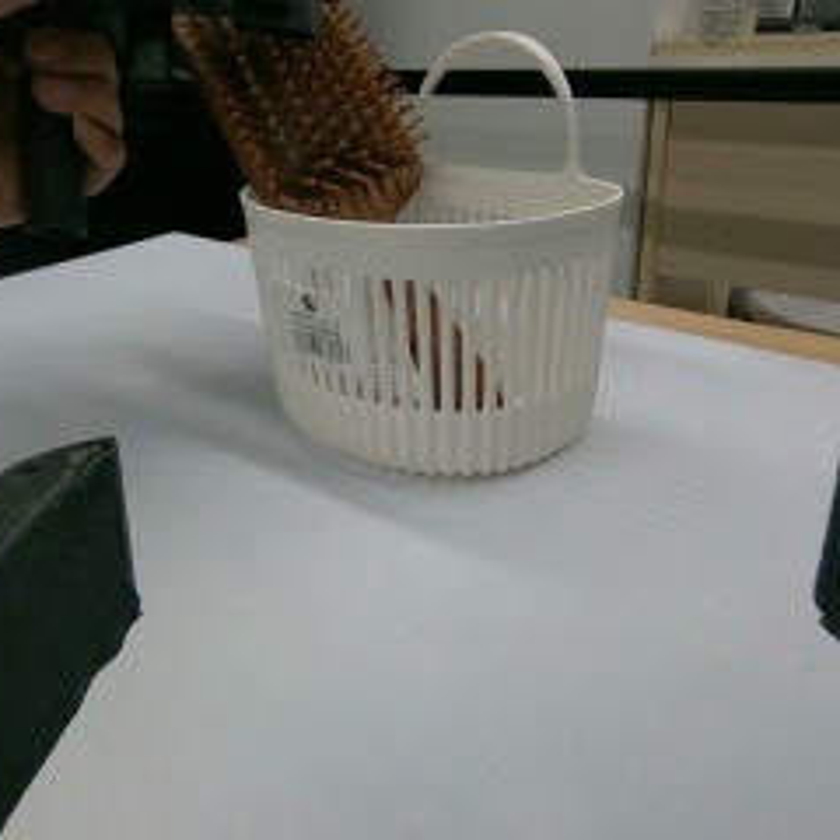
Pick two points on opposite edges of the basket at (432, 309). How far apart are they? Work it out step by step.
Actual size ≈ 14.2 cm
Edges: (259, 295), (617, 230)
Apparent size = √((617 − 259)² + (295 − 230)²) = 364 px
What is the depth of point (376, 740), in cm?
19.1
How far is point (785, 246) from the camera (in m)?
1.34
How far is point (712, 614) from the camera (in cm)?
22.6
